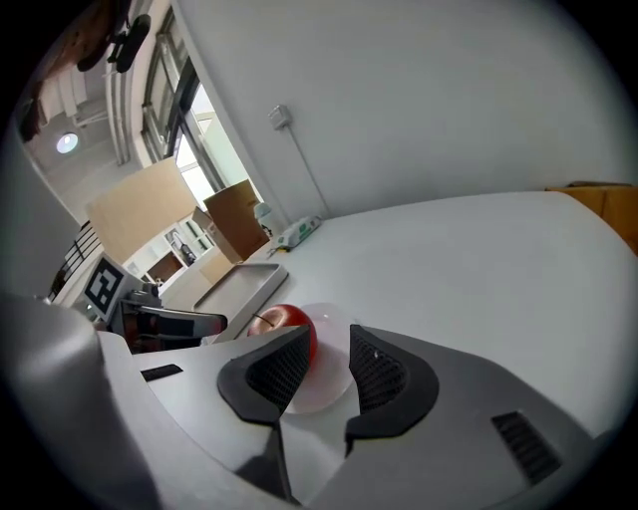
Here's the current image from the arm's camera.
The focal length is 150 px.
Query: Let me know the depth of the tray at (243, 283). (Use 'none' if it's out of view.)
Result: 0.45 m
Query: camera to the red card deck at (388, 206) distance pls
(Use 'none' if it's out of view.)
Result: none
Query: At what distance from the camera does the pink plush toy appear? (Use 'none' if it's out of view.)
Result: none
